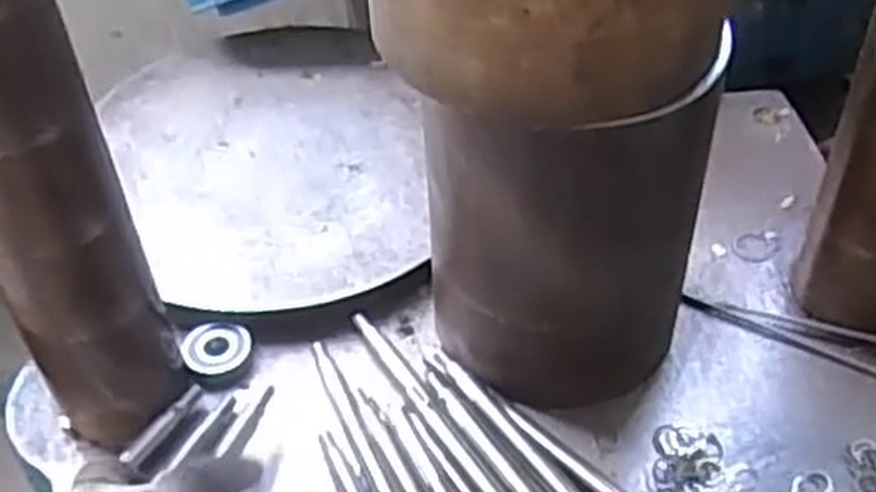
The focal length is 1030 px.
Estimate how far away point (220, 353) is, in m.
0.54
